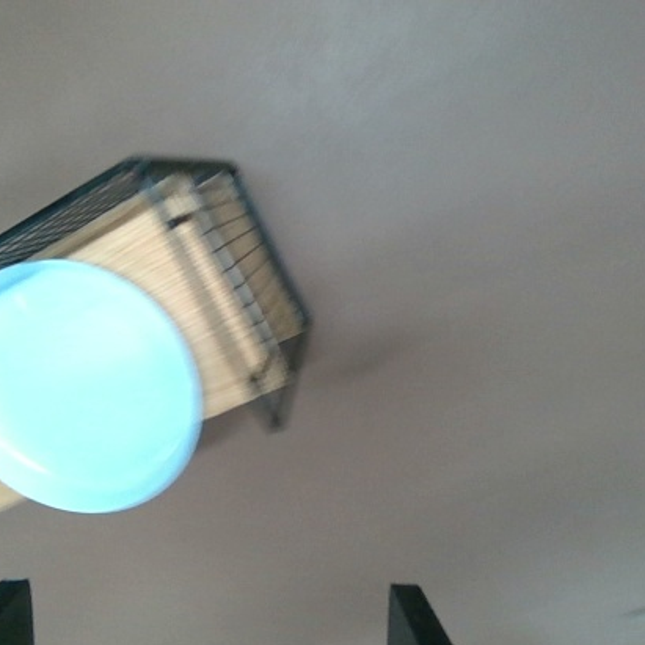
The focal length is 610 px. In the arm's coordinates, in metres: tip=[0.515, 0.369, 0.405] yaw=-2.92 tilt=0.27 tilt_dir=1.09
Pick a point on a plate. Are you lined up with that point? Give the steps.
Plate: at (72, 393)
Where the gripper would land: (318, 302)
Error right in the image ≈ -0.163 m
Error up in the image ≈ -0.035 m
Image right, in the arm's axes = (cos(yaw), sin(yaw)) = (cos(-2.92), sin(-2.92)) = (-0.976, -0.220)
Image up, in the arm's axes = (-sin(yaw), cos(yaw)) = (0.220, -0.976)
Move = error right · image right + error up · image up = -0.163 · (-0.976, -0.220) + (-0.035) · (0.220, -0.976) = (0.151, 0.070) m
Goal = tip + move = (0.515, 0.369) + (0.151, 0.070) = (0.666, 0.439) m
Length of the move = √(0.151² + 0.070²) = 0.166 m
Lined up (within 0.02 m)? 0.166 ≥ 0.02, so no
